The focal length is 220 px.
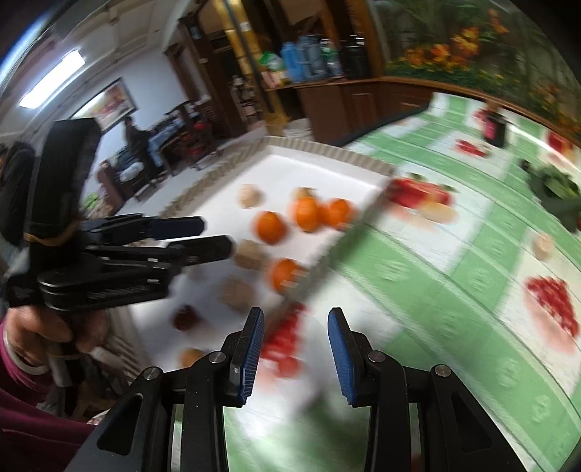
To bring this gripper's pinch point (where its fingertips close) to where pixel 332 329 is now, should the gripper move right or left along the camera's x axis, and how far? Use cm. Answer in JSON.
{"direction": "right", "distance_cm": 1.9}

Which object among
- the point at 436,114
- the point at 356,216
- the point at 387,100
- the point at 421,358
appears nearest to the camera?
the point at 421,358

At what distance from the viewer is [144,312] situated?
0.687 ft

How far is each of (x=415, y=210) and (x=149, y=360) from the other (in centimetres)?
30.4

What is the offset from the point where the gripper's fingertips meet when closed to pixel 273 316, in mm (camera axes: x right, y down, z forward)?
(-13, 3, 21)

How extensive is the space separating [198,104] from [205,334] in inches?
163.83

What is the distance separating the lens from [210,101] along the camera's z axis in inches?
108.94

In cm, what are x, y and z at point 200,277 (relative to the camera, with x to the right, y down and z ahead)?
(-9.4, 1.9, 21.8)

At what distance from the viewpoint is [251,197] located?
0.846 ft

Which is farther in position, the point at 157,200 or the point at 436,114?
the point at 157,200

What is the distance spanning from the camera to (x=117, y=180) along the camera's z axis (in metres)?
2.903

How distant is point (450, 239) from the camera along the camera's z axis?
16.8 cm

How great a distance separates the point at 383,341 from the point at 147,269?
0.478 ft

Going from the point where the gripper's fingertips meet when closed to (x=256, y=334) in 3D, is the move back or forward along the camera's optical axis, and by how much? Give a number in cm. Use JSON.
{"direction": "back", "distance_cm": 3.6}

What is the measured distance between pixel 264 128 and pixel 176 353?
3.666 m

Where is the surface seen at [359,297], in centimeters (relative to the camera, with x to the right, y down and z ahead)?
(5.1, 2.9, 16.3)

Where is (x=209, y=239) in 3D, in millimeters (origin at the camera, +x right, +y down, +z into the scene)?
(-54, -13, 139)

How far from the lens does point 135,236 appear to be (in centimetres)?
15.1

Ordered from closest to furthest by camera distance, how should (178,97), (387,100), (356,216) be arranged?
1. (356,216)
2. (387,100)
3. (178,97)

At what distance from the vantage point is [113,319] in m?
0.181

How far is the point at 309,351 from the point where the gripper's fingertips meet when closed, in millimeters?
36

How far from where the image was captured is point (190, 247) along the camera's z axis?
0.125 metres

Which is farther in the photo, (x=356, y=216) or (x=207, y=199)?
(x=207, y=199)

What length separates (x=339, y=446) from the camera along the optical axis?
0.099 m

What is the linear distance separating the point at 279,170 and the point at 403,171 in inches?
6.66

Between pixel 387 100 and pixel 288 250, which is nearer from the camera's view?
pixel 288 250
